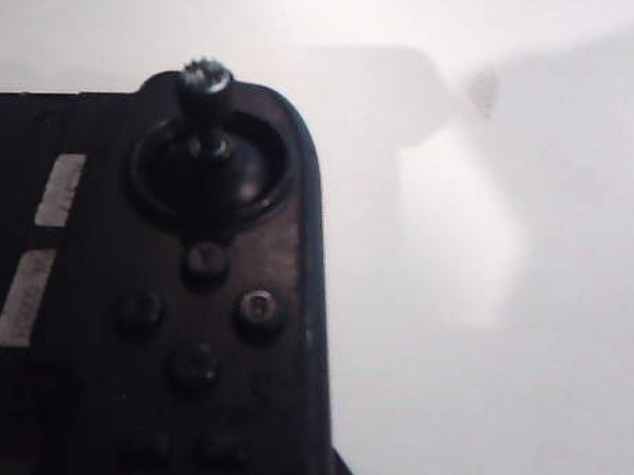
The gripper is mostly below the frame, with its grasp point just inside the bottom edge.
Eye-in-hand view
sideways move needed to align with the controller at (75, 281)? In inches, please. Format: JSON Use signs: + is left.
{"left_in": 0.7}
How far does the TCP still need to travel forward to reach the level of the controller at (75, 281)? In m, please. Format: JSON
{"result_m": 0.013}
